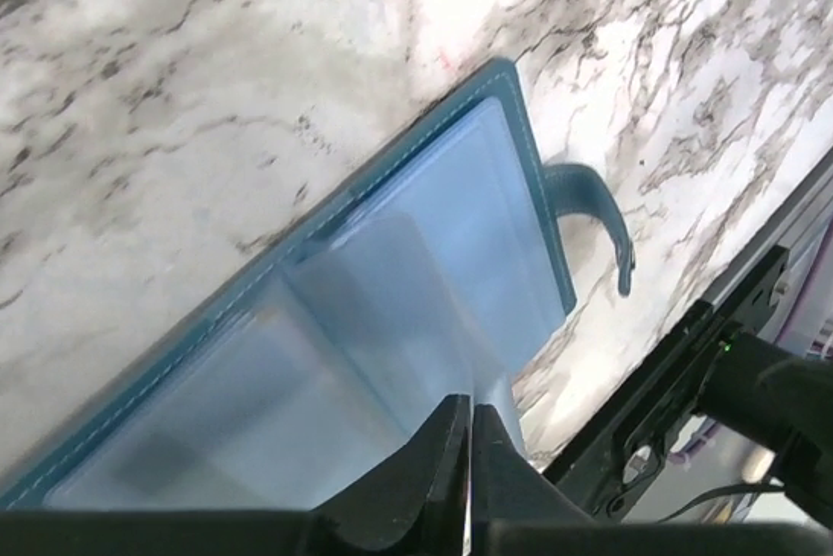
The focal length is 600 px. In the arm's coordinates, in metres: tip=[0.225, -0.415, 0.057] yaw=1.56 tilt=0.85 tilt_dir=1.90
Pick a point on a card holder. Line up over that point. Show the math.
Card holder: pixel (421, 285)
Spot straight below the gripper: (383, 363)
Offset right in the picture ~ 0.015 m
Offset up in the picture ~ 0.019 m
Picture right, in the arm's axes = (cos(yaw), sin(yaw)) = (cos(1.56), sin(1.56)) = (0.011, 1.000)
Picture up, in the arm's axes = (-sin(yaw), cos(yaw)) = (-1.000, 0.011)
Move = offset right * picture right + offset up * picture up = 0.015 * (0.011, 1.000) + 0.019 * (-1.000, 0.011) = (-0.019, 0.015) m
Goal = tip + move = (0.225, -0.415) + (-0.019, 0.015) = (0.206, -0.400) m
Distance to move = sqrt((-0.019)**2 + 0.015**2) = 0.024 m
Lined up before moving (within 0.02 m)? 0.024 >= 0.02, so no
